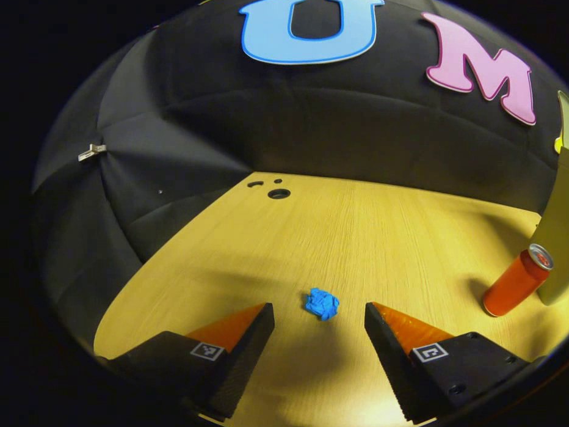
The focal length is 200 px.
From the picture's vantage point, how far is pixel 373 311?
4.52 inches

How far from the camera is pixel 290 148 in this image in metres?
0.463

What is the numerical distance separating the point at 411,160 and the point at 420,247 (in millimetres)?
252

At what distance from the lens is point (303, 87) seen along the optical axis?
13.18 inches

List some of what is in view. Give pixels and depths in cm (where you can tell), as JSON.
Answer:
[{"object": "worktop", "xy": [358, 239], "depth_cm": 29.2}, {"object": "paper", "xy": [322, 303], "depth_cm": 19.3}, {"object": "can", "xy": [516, 283]}]

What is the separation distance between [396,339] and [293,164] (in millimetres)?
484

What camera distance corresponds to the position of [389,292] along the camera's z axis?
197 mm

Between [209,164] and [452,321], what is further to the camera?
[209,164]

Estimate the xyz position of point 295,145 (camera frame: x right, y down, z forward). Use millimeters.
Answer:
(22, -188, 453)

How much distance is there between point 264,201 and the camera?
420 millimetres

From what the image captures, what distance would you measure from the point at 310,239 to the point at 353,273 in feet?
0.314

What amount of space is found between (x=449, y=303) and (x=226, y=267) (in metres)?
0.310

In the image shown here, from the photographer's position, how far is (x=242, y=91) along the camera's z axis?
1.211ft

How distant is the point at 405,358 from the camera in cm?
5.5

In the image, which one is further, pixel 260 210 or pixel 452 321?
pixel 260 210

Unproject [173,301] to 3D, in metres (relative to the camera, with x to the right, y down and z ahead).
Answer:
(-0.154, 0.125, 0.203)

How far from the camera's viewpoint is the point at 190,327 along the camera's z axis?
172 mm
